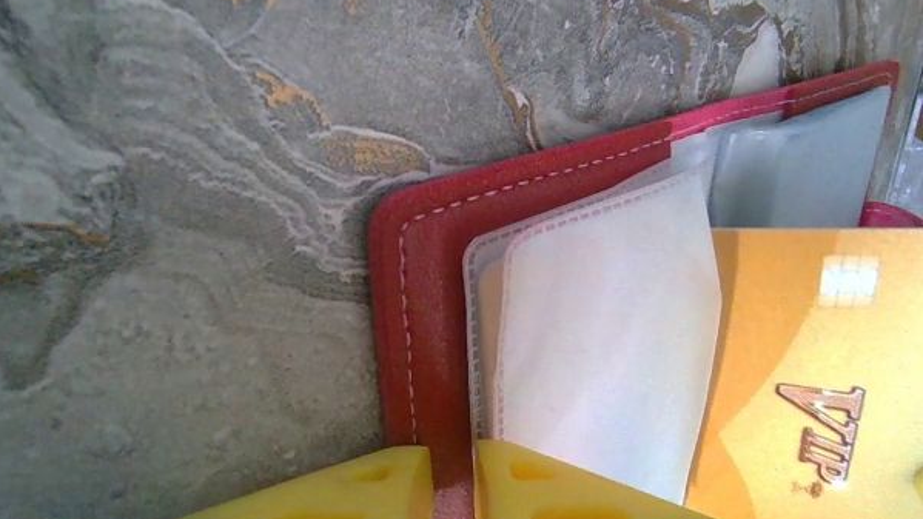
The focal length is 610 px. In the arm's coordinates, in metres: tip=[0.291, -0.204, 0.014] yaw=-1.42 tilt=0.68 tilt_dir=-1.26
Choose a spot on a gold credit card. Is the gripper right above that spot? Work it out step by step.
Gold credit card: pixel (800, 370)
Where the gripper would land: (445, 474)
Gap right in the image ≈ 0.074 m
Gap up in the image ≈ -0.001 m
Image right, in the arm's axes = (cos(yaw), sin(yaw)) = (cos(-1.42), sin(-1.42)) = (0.150, -0.989)
Image up, in the arm's axes = (-sin(yaw), cos(yaw)) = (0.989, 0.150)
Move = gap right * image right + gap up * image up = 0.074 * (0.150, -0.989) + (-0.001) * (0.989, 0.150) = (0.010, -0.073) m
Goal = tip + move = (0.291, -0.204) + (0.010, -0.073) = (0.301, -0.277) m
Distance to move = sqrt(0.010^2 + (-0.073)^2) = 0.074 m
Lined up (within 0.02 m)? 0.074 >= 0.02, so no
